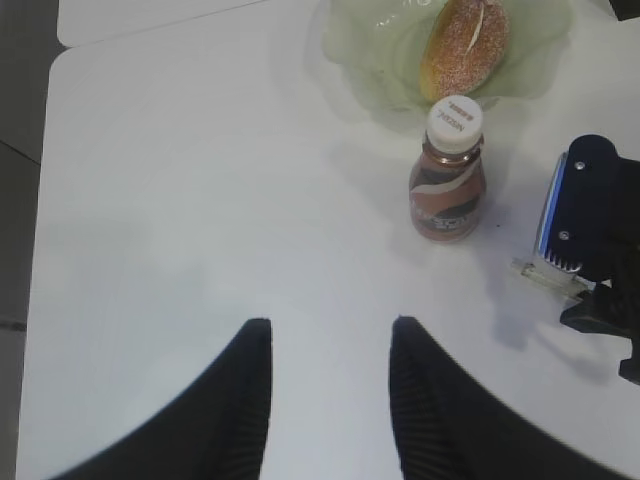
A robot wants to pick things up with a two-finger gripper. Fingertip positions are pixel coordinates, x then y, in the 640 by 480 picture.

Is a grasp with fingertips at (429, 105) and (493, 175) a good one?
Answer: Yes

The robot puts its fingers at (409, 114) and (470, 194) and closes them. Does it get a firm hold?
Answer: Yes

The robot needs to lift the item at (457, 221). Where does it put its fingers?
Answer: [[404, 152], [500, 159]]

